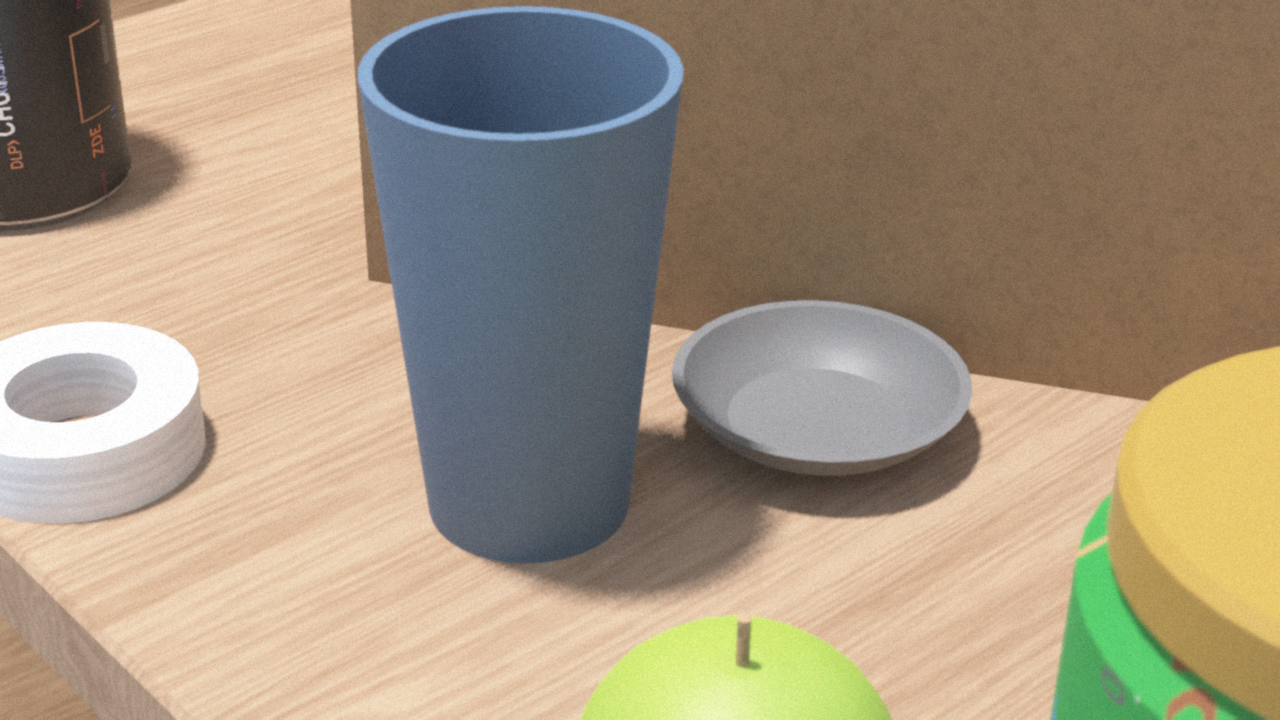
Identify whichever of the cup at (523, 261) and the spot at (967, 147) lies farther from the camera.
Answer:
The spot at (967, 147)
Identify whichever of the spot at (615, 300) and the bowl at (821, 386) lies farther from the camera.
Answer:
The bowl at (821, 386)
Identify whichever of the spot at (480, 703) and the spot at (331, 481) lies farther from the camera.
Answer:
The spot at (331, 481)
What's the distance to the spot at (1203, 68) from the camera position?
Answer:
~48.8 cm
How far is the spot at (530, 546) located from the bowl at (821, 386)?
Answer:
~10.2 cm
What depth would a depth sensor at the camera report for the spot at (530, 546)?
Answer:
~47.3 cm
